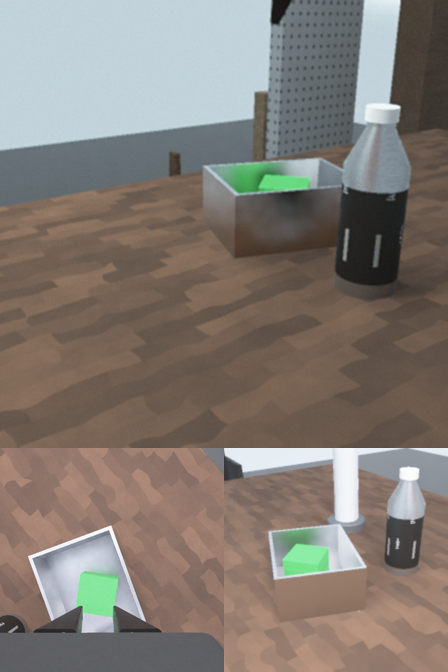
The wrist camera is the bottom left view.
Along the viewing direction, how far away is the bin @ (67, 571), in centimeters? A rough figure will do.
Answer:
41 cm.
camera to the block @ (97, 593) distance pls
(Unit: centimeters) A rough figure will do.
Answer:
36 cm.
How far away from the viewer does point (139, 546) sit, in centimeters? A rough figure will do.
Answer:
42 cm.
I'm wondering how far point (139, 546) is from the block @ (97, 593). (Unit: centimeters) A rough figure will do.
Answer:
12 cm.
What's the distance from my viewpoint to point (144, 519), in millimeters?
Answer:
414 mm.
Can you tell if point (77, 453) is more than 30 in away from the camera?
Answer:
Nope.
